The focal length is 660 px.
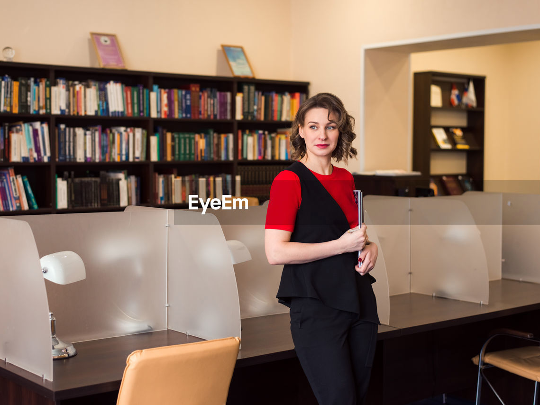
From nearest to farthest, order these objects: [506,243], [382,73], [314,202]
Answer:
1. [314,202]
2. [506,243]
3. [382,73]

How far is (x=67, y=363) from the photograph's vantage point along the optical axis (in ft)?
6.92

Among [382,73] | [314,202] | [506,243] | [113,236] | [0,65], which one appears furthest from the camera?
[382,73]

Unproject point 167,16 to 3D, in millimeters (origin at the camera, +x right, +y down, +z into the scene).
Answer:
(-908, -1638, 5806)

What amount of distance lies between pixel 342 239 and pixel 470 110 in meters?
6.05

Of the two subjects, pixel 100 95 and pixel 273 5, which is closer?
pixel 100 95

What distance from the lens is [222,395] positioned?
193 centimetres

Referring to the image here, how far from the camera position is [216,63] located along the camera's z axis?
20.1 feet

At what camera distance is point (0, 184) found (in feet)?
15.6

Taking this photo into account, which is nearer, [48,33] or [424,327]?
[424,327]

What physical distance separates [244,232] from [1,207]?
260 centimetres

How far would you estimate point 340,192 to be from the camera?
1910mm

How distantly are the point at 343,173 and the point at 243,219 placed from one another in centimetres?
105

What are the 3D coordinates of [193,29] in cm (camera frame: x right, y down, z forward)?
(-69, -157, 596)

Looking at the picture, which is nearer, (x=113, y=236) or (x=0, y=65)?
(x=113, y=236)

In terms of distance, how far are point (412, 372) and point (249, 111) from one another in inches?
135

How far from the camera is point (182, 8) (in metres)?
5.89

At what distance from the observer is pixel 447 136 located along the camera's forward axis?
7171 millimetres

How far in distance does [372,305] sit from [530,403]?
2047 millimetres

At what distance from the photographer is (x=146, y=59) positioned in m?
5.69

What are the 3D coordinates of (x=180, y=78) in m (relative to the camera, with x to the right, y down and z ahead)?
(-0.77, -1.07, 5.64)

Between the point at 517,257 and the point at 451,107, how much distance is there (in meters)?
3.53

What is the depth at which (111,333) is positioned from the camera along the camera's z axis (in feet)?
8.16
